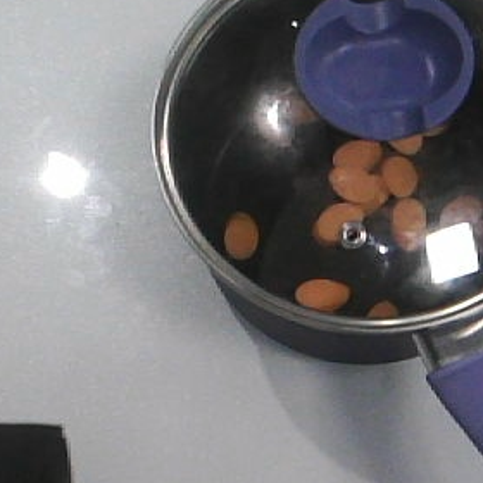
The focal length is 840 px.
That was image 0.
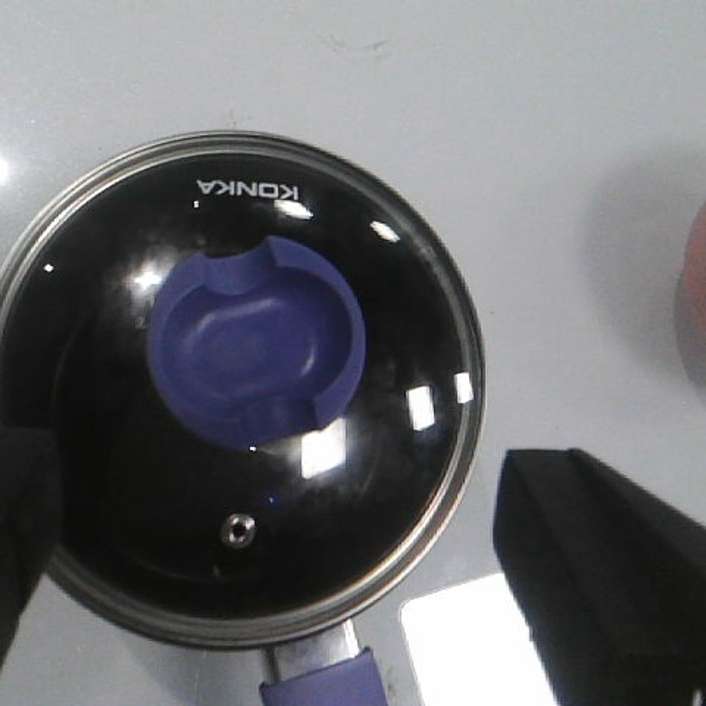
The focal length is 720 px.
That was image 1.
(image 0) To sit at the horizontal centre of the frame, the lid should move left.
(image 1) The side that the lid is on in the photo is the left.
